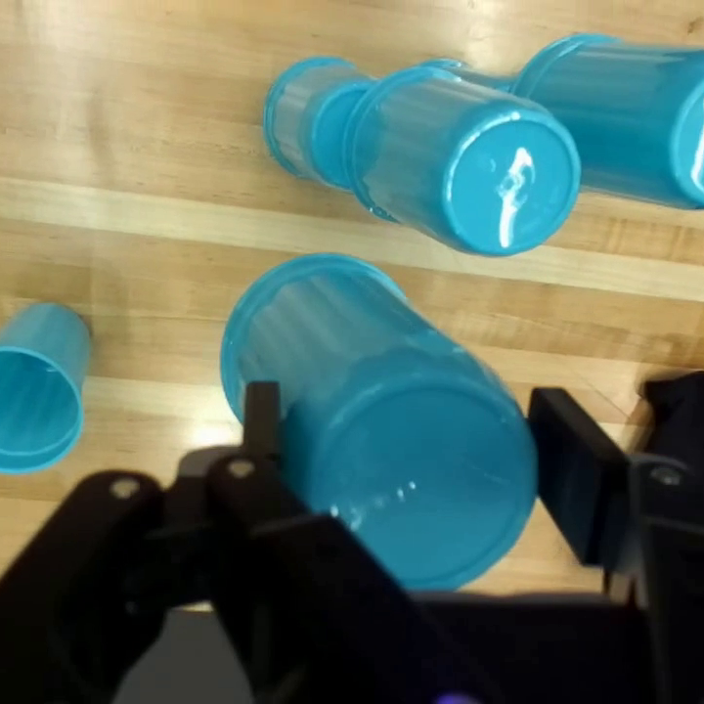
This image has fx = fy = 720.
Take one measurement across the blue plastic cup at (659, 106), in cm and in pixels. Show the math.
Physical size ≈ 5.9 cm
Opposite edges: (650, 200), (666, 46)
Size in pixels = √((666 − 650)² + (200 − 46)²) = 155 px
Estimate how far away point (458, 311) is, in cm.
51.0
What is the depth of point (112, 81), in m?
0.439
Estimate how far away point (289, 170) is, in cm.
44.3
